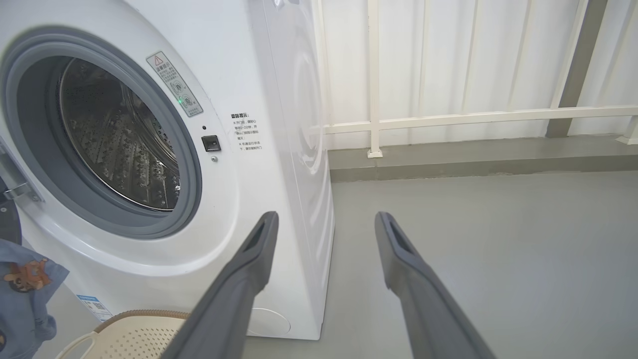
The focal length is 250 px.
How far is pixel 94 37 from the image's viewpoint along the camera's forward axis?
279 millimetres

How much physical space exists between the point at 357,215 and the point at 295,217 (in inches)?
21.40

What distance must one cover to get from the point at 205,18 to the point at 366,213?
0.76m

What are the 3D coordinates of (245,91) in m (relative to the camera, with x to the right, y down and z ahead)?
(-0.082, -0.096, 0.273)

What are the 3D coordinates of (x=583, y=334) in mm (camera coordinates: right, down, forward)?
(513, 304, 440)

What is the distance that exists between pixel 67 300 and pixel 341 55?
3.979 ft

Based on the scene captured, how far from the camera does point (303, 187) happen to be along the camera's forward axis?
419 mm

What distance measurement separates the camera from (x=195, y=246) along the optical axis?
1.407ft

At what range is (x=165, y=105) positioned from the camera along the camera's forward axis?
1.020 feet

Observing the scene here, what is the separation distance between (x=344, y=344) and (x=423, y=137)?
95.1 centimetres

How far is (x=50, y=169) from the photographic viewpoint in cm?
40.4

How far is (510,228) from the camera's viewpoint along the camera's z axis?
721 mm

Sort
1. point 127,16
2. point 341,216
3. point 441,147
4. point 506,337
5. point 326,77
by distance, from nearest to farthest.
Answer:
point 127,16
point 506,337
point 341,216
point 326,77
point 441,147

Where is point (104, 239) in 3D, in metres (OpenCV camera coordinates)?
(-0.415, 0.118, 0.458)

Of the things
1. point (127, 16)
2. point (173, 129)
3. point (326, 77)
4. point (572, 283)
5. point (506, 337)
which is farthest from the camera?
point (326, 77)

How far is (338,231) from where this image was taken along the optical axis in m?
0.82

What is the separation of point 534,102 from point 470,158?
1.140ft

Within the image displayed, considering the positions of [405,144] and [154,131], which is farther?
[405,144]

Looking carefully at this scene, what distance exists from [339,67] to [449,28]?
1.386ft

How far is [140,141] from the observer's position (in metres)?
0.63

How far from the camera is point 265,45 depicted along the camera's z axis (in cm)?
27.4

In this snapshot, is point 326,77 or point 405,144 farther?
point 405,144

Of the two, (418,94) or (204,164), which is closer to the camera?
(204,164)
